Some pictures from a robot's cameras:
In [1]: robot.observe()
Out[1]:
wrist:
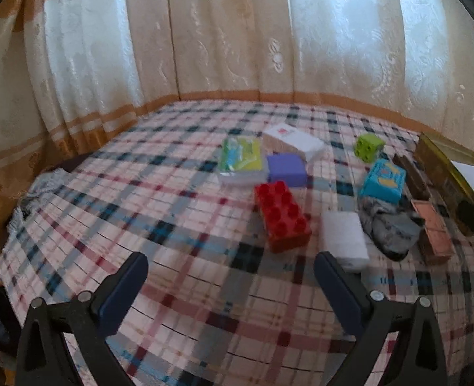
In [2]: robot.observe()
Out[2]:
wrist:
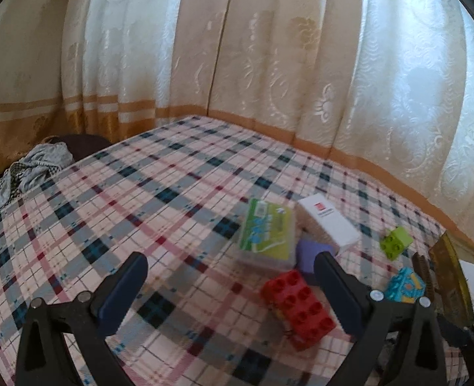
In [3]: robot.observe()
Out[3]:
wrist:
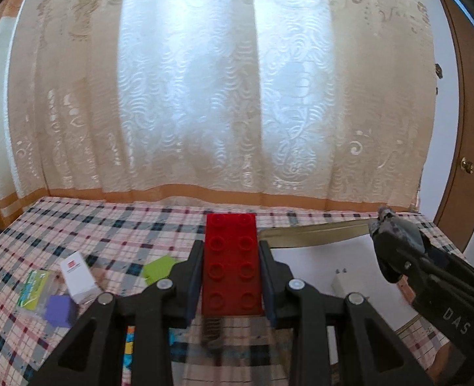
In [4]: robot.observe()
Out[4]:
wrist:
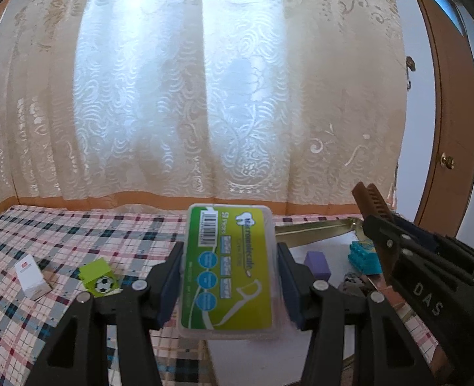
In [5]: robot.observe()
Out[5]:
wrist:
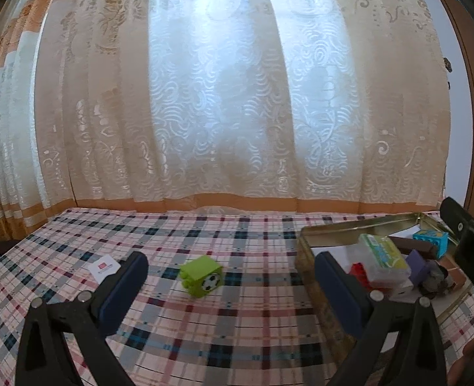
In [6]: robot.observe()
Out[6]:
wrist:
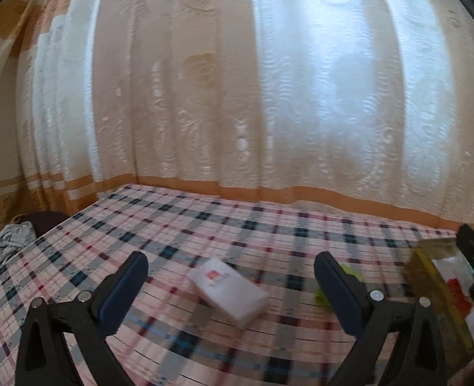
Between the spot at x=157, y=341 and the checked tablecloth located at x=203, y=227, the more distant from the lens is the checked tablecloth located at x=203, y=227.
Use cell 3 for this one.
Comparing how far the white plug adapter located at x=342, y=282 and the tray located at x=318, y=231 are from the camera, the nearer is the white plug adapter.
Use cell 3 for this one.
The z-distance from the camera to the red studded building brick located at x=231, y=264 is 102 mm.
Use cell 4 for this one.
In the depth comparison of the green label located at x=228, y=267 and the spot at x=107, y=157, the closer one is the green label located at x=228, y=267.
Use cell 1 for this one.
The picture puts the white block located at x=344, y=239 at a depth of 131 mm.
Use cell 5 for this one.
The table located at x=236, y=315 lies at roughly 182 mm from the camera.
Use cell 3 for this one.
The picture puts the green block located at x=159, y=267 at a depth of 217 mm.
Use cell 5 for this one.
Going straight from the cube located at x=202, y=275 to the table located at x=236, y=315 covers 57 mm.
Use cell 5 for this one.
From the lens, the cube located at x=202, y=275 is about 203 mm away.
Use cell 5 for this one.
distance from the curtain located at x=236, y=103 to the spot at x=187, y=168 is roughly 164 mm
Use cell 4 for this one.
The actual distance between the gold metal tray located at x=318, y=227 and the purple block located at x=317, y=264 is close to 130 mm.
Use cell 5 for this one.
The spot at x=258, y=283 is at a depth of 230 mm.
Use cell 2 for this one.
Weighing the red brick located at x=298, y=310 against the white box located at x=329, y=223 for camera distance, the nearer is the red brick.
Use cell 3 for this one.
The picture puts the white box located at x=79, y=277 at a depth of 179 mm.
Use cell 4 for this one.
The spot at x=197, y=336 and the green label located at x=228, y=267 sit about 39 mm from each other.
